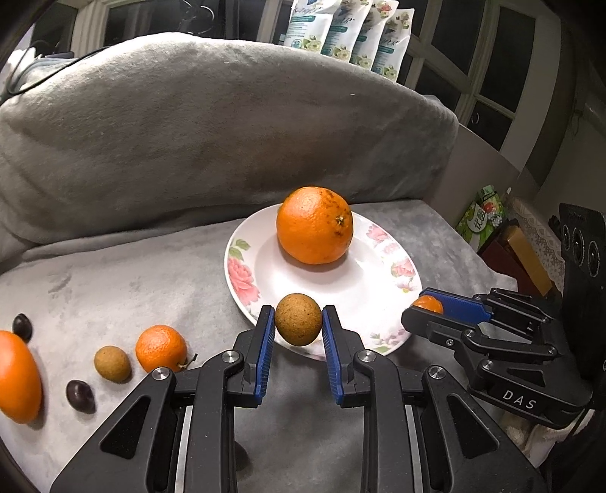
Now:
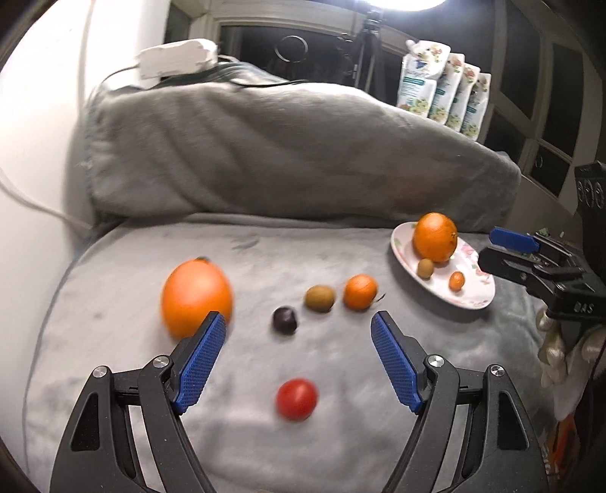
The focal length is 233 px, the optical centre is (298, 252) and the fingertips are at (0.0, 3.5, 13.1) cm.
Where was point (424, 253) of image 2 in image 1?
[293, 253]
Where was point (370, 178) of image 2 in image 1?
[190, 152]
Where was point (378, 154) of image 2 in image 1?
[193, 114]
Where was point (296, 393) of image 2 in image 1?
out of view
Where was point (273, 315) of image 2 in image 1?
[67, 390]
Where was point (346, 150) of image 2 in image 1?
[140, 123]
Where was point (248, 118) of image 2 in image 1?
[28, 128]
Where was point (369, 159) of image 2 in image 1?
[179, 126]
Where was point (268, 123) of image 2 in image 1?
[42, 127]
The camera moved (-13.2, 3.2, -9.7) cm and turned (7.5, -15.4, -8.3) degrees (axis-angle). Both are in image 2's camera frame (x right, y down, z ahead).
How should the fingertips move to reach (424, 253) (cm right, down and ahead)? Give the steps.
Same point in image 1: (293, 253)
Lens distortion: too large to triangulate
Depth ≈ 30.1 cm
Right of the camera ≈ 18.0 cm
Down from the camera ≈ 0.2 cm
Offset = (right, down, depth) - fingertips = (18.0, 0.2, 30.1) - (0.0, 3.5, 13.1) = (18.0, -3.3, 17.0) cm
Is that point where the fingertips would close? no
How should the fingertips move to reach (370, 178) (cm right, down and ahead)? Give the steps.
Same point in image 1: (190, 152)
Lens distortion: too large to triangulate
Depth ≈ 30.0 cm
Right of the camera ≈ 10.0 cm
Down from the camera ≈ -10.3 cm
Offset = (right, down, depth) - fingertips = (10.0, -10.3, 30.0) - (0.0, 3.5, 13.1) = (10.0, -13.8, 16.9) cm
Is that point where the fingertips would close? no
